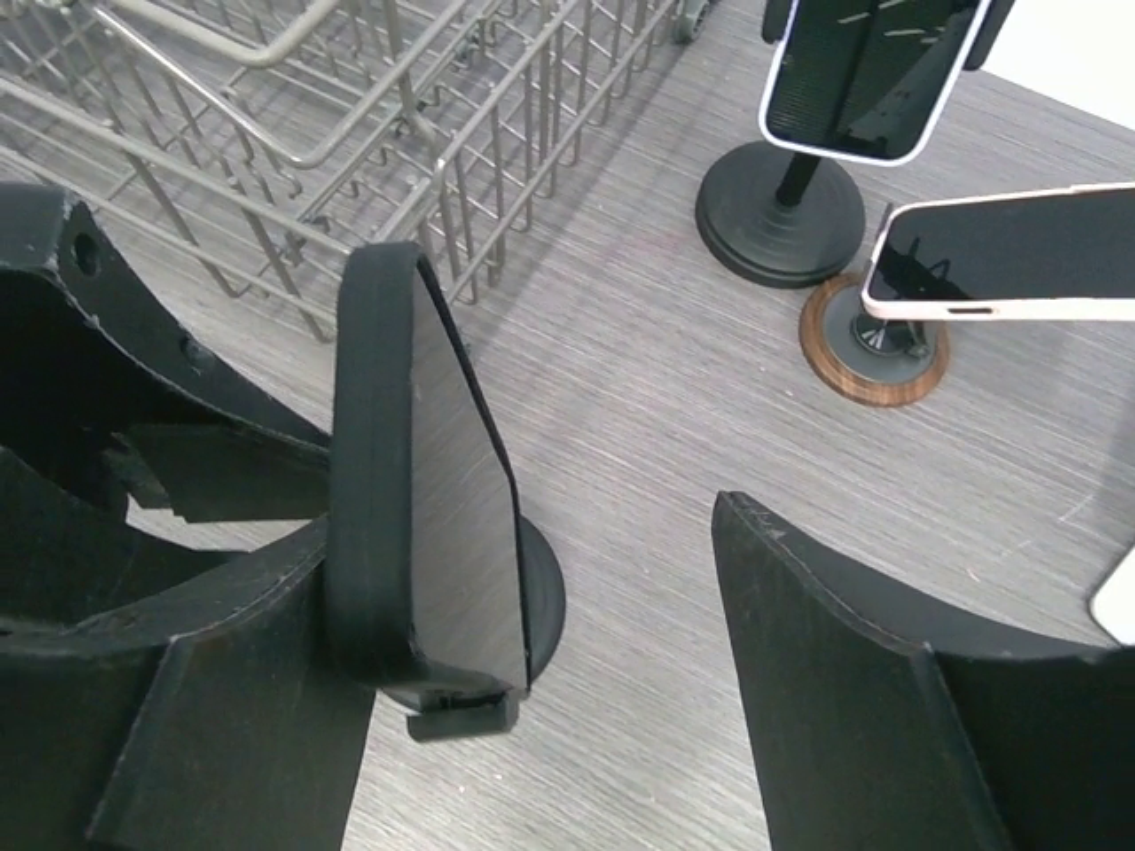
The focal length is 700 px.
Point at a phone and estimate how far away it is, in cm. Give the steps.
Position in the image: (864, 70)
Endpoints: (776, 56), (952, 86)
Span in the image = sqrt((952 - 776)^2 + (86 - 56)^2) = 179 px
Actual span ≈ 7.4 cm
Distance from the camera = focal length * actual span / span in the image = 700 * 7.4 / 179 = 28.9 cm
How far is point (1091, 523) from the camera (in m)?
0.40
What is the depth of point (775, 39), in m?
0.29
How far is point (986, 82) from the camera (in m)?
0.52
